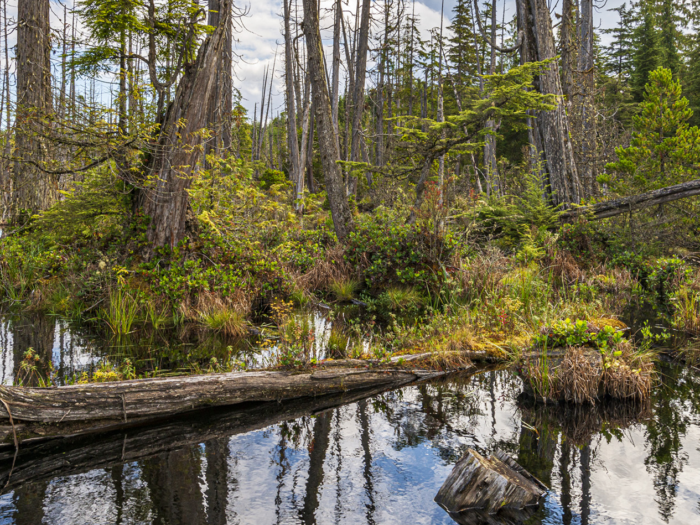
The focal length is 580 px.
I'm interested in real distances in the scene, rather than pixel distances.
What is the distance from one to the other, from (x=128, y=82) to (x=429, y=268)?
19.4 feet

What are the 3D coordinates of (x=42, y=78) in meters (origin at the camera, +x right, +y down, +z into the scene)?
(-5.41, -3.23, 10.36)

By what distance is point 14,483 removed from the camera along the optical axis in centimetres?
415

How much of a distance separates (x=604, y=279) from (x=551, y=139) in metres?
3.16

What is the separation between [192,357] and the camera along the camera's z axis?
7284 millimetres

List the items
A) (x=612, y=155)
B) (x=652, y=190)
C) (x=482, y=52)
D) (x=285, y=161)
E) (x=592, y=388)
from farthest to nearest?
(x=285, y=161)
(x=482, y=52)
(x=612, y=155)
(x=652, y=190)
(x=592, y=388)

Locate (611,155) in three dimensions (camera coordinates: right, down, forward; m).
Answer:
(9.01, -3.65, 20.26)

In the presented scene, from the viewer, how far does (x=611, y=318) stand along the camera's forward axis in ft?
23.3

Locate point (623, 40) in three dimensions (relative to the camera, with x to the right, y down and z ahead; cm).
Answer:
(1415, -1144, 3060)

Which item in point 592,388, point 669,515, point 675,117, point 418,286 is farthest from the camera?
point 675,117

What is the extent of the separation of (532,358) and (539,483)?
7.65 feet

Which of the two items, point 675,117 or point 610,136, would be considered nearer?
point 675,117

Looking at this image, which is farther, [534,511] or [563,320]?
[563,320]

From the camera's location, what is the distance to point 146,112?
9.91 m

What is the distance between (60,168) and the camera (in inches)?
410

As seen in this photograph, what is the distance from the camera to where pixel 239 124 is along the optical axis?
12.8 metres

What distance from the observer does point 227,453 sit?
4767 millimetres

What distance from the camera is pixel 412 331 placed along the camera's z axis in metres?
7.73

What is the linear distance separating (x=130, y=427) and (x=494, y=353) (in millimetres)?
4513

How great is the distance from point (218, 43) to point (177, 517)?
8.41 m

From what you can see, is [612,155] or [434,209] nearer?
[434,209]

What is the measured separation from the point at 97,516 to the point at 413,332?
474 centimetres

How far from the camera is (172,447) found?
487cm
